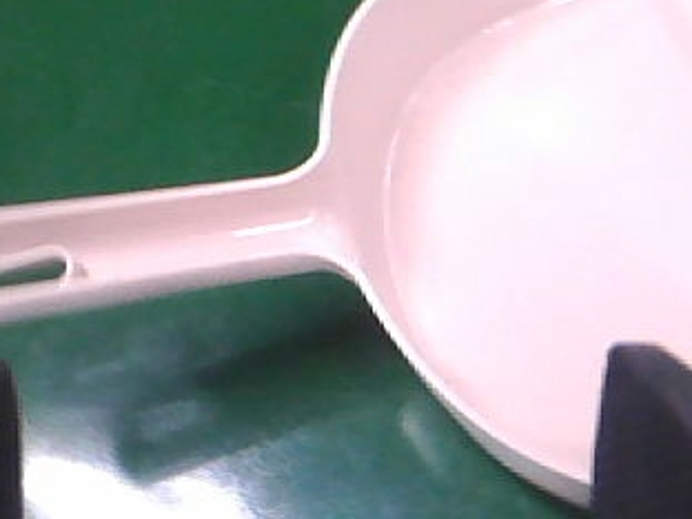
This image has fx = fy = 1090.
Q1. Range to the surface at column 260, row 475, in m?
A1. Roughly 0.355 metres.

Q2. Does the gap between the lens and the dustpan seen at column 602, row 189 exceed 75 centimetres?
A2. No

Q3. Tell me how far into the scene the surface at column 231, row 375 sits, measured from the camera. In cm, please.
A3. I'd say 37.1 centimetres.

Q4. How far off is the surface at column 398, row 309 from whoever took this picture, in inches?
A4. Around 14.3 inches.

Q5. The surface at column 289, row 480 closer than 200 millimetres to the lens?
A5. No

